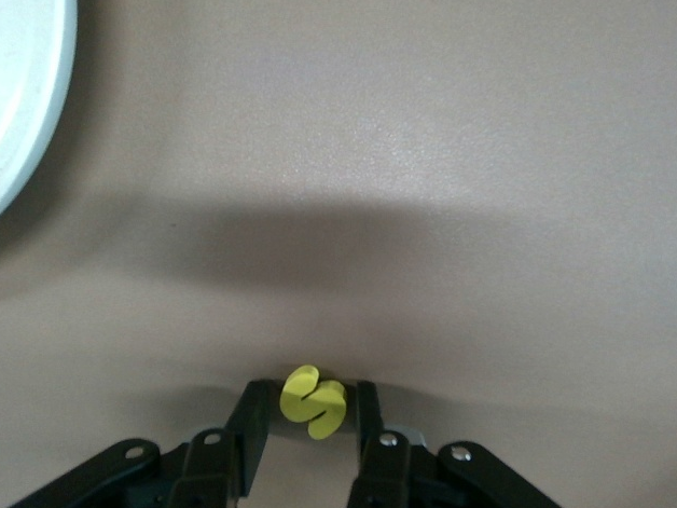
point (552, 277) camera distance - 147 mm
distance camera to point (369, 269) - 150 mm
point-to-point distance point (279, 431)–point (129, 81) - 138 mm
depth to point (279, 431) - 159 mm
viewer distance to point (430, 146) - 144 mm
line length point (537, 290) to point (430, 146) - 64 mm
